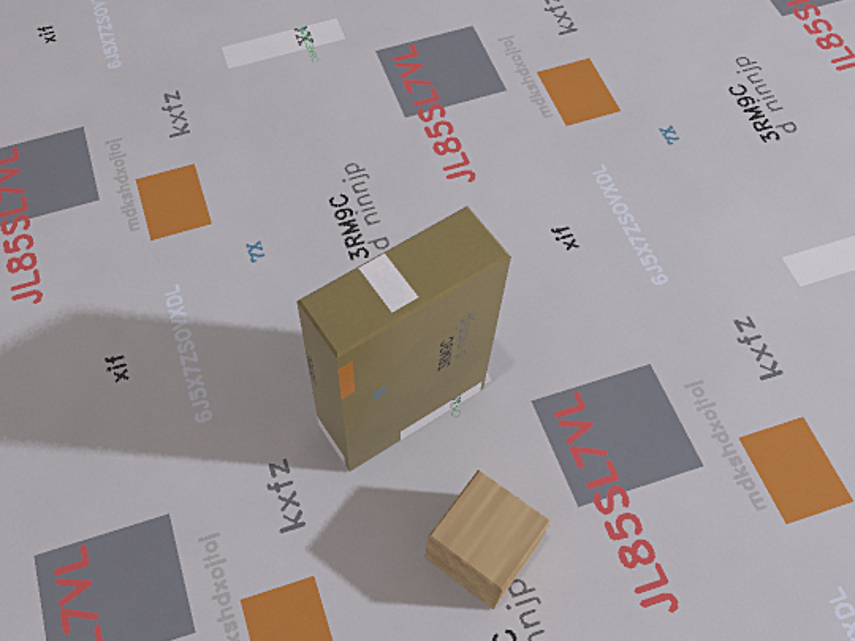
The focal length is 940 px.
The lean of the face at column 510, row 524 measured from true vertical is 90 degrees.
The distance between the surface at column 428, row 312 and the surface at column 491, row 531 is 71 mm.
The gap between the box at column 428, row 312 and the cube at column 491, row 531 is 27 mm.
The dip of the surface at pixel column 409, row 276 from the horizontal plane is 0 degrees.
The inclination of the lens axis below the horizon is 62 degrees.
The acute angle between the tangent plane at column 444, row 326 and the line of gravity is 0 degrees.
